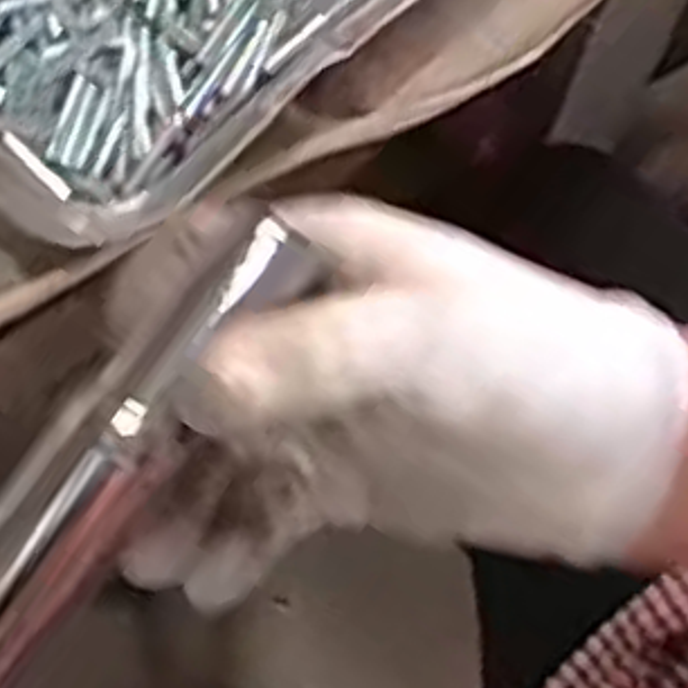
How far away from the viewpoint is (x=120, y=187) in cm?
41.9

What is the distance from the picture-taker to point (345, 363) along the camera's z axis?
306 millimetres

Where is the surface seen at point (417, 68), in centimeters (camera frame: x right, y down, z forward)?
(2.4, -9.1, 47.5)

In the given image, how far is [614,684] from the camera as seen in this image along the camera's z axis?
1.713 ft

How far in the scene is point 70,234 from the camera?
0.40m

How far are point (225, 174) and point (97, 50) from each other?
5.4cm

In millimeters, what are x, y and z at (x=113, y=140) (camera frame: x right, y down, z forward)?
(-68, -61, 422)

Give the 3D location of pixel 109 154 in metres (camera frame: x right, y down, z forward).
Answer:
(-0.070, -0.056, 0.421)

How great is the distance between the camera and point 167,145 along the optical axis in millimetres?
426

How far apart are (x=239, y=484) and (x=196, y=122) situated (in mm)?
138

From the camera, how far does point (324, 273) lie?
0.33m

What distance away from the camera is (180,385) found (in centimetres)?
29.7

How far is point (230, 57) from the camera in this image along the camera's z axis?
43.4 centimetres

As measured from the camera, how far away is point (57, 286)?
411 millimetres
